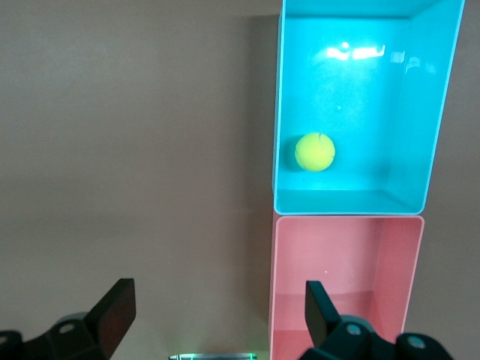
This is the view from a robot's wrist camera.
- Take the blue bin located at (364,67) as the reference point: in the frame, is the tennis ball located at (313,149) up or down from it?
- down
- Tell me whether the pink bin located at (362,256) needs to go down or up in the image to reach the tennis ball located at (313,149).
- up
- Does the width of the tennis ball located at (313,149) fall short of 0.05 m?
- nope
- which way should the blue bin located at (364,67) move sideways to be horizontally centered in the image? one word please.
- left
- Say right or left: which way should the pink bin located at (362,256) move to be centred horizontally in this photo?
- left
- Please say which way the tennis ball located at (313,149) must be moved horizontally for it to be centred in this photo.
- left
